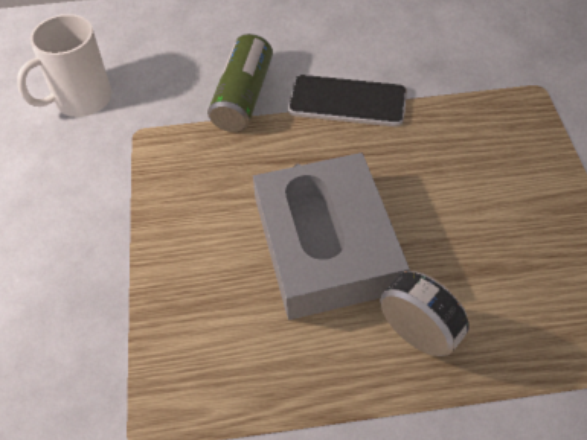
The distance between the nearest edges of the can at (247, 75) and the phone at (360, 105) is 3.8 centimetres.
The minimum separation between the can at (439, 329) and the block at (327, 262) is 0.7 centimetres.
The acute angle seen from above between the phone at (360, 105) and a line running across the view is 10 deg.
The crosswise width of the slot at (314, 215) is 4.7 centimetres.
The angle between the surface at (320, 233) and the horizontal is 0 deg.
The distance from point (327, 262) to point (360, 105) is 26.4 centimetres.
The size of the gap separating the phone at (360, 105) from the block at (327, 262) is 8.5 centimetres.
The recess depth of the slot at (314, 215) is 3.8 centimetres.
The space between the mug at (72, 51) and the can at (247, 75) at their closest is 14.4 centimetres.
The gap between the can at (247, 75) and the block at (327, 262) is 10.0 centimetres.
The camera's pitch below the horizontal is 55 deg.
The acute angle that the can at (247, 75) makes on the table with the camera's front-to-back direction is 15 deg.
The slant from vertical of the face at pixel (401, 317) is 0 deg.
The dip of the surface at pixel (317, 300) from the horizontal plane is 90 deg.
